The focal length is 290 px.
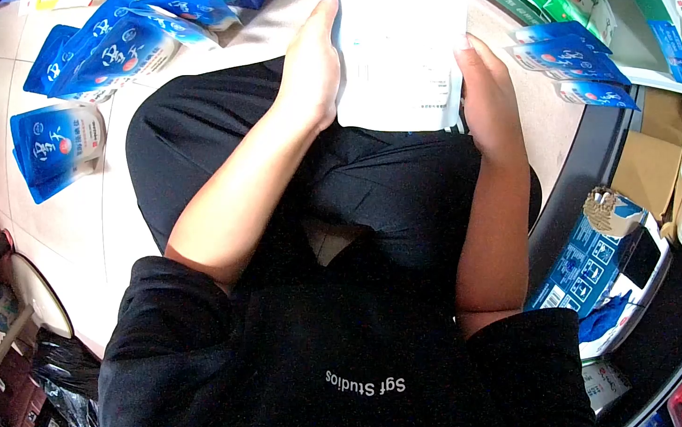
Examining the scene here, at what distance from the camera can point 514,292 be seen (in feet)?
0.89

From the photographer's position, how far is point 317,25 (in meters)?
0.17

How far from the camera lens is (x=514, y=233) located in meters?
0.24

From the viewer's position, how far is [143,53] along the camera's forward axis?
302 millimetres

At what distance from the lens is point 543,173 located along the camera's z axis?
0.54m

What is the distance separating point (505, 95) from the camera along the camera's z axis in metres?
0.19

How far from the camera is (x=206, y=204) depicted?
24.0cm

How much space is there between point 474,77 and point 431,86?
36 millimetres

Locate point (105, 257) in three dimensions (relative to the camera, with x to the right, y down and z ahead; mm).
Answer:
(-572, 109, 519)

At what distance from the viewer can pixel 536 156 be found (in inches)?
20.50

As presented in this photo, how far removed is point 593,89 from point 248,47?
644mm

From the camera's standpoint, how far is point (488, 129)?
20.6 cm

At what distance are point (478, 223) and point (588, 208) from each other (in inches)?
12.42

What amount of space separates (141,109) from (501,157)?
0.36 metres

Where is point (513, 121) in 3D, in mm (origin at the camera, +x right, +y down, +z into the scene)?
(144, -77, 202)

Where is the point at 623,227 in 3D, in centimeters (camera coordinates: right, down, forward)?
(44.1, 2.4, 28.7)
